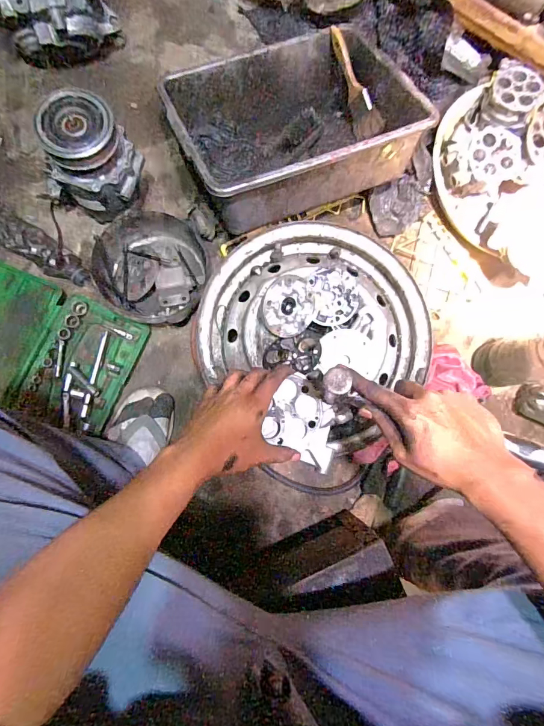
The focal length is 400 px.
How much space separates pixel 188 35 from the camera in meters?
0.822

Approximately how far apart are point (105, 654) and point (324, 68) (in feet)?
3.040

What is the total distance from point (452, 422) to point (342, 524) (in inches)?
13.38

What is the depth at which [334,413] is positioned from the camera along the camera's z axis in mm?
492

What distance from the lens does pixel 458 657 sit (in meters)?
0.352

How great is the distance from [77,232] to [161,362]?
0.960 feet

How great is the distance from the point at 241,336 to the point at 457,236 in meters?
0.479

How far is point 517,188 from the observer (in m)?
0.715

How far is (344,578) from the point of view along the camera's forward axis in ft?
1.641

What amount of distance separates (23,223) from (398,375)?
2.328ft

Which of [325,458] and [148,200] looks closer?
[325,458]

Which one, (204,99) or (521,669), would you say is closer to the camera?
(521,669)

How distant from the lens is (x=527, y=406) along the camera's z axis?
0.734 metres

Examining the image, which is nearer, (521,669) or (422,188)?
(521,669)

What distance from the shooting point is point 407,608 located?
1.305 ft

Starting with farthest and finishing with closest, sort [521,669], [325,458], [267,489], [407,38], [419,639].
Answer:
[407,38]
[267,489]
[325,458]
[419,639]
[521,669]

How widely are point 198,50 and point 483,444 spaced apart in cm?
91.5

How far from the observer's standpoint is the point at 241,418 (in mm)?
426

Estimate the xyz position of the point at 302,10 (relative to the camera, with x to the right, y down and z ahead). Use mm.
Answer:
(60, -691, 782)

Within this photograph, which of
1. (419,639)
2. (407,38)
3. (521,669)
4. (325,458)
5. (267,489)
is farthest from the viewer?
(407,38)

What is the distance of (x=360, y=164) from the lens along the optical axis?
66.0 cm

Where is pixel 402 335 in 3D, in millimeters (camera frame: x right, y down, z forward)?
(212, -45, 647)

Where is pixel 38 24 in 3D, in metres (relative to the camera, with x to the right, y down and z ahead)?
(-0.400, -0.579, 0.682)
